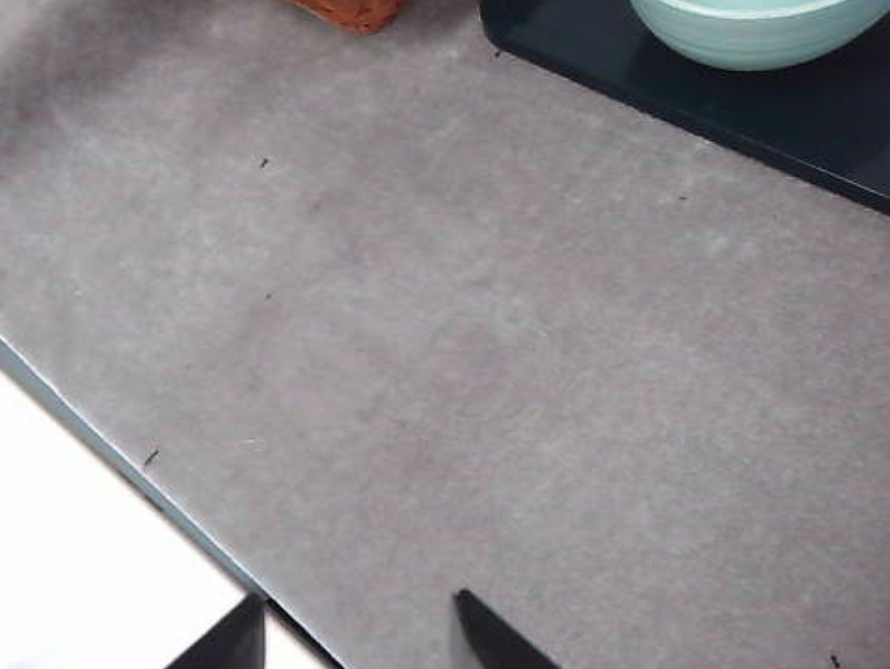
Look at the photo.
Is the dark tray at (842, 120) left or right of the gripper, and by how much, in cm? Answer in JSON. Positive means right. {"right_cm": 18.6}
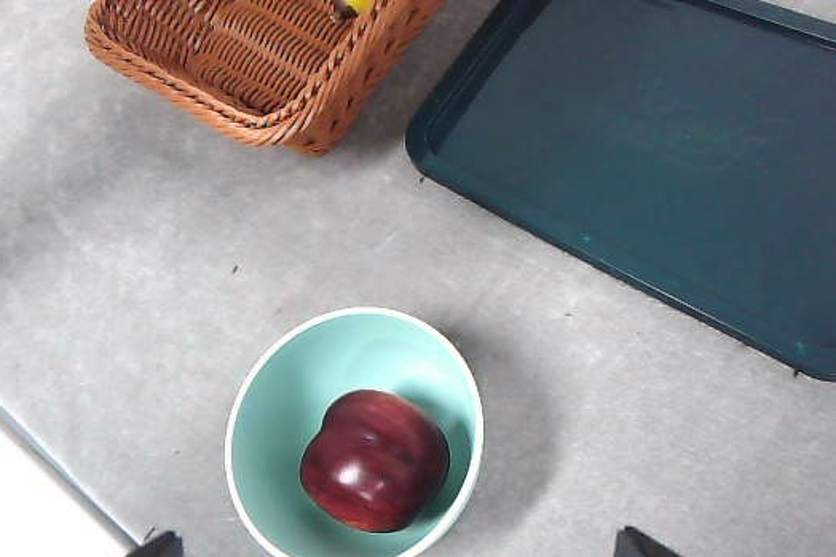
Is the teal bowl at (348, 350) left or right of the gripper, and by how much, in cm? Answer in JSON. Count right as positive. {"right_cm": -2.5}
